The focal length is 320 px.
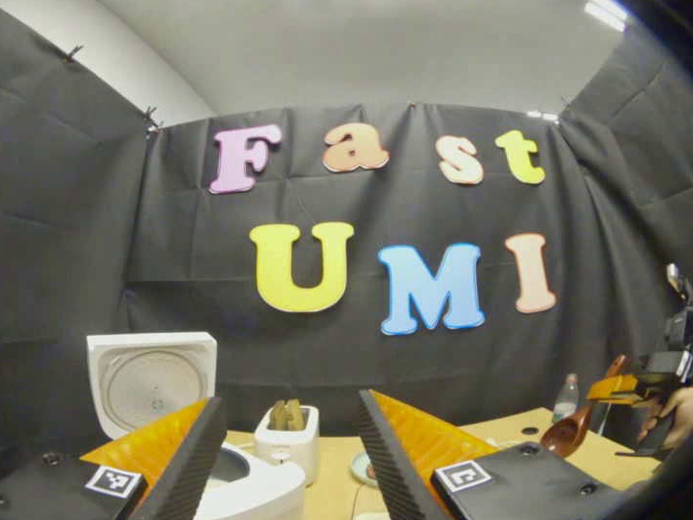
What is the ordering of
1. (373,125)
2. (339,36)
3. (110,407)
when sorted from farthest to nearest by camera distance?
(339,36) > (373,125) > (110,407)

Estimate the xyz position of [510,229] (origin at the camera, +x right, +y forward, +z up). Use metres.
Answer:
(0.602, 1.012, 0.121)

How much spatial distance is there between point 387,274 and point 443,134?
2.277 ft

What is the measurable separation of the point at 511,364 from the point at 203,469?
41.22 inches

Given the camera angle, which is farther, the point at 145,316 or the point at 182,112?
the point at 182,112

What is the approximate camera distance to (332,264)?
3.339ft

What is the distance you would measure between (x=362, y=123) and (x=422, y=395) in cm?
115.3

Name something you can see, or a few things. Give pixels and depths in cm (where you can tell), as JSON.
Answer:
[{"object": "spoon", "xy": [568, 433]}, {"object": "white rice cooker", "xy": [248, 510]}, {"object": "white toaster", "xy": [286, 442], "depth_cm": 53.9}]

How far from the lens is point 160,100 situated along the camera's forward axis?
1.912 meters

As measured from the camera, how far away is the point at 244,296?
1005mm

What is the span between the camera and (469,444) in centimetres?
9.1

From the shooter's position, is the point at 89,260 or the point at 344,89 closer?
the point at 89,260

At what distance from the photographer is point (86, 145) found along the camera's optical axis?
2.558ft

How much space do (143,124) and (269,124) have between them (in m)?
0.670

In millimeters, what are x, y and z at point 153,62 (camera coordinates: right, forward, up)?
(-1509, 1738, 1954)

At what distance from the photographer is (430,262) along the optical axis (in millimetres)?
1006

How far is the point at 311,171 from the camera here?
1117 mm

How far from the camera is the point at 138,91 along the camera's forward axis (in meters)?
1.606
